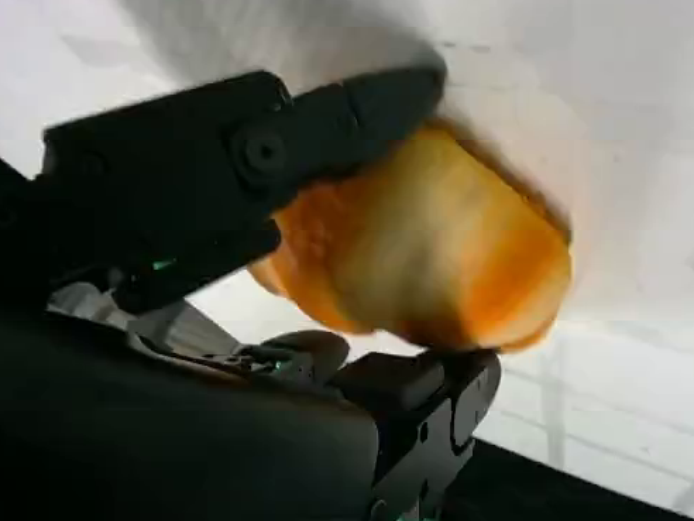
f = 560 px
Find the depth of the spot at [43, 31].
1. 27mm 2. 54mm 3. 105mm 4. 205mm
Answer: 4
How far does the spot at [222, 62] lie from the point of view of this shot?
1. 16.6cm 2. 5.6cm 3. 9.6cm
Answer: 1
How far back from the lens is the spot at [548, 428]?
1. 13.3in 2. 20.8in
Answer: 1
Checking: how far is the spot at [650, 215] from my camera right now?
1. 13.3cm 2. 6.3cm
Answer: 1
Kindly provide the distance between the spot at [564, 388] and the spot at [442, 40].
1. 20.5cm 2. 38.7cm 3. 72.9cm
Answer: 1
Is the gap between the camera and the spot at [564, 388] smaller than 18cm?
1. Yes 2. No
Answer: 2
